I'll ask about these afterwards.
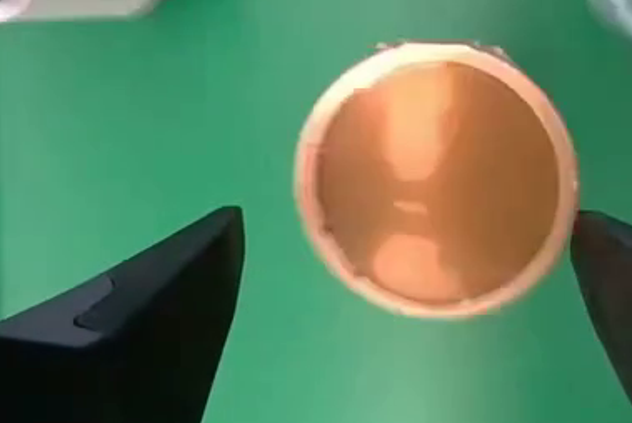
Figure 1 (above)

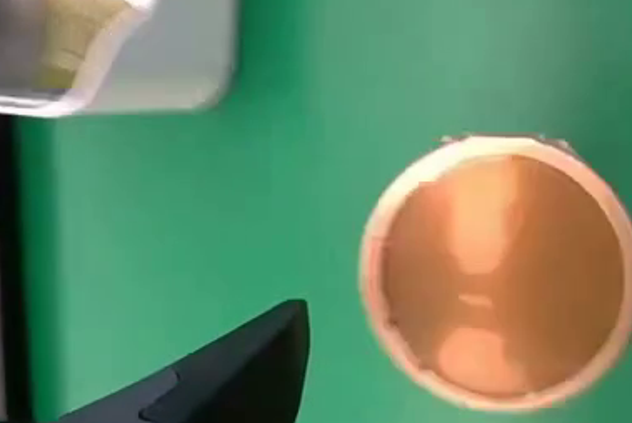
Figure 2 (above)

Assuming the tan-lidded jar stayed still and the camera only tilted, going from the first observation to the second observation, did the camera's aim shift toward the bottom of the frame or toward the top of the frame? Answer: toward the top of the frame
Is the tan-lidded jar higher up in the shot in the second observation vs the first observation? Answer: no
